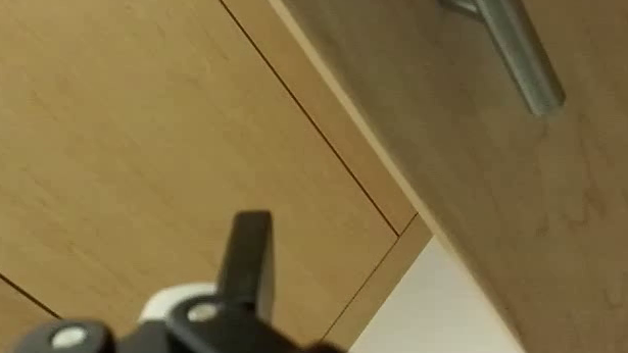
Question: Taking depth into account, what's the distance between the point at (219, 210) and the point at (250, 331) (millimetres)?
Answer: It's about 870 mm.

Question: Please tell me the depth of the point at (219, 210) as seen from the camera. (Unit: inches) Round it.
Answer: Its depth is about 38 in.

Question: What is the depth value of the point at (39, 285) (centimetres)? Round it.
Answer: 86 cm.

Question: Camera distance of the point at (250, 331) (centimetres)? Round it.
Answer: 11 cm from the camera.

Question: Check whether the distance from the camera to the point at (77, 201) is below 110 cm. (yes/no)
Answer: yes

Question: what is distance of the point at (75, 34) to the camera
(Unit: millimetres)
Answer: 807 mm.

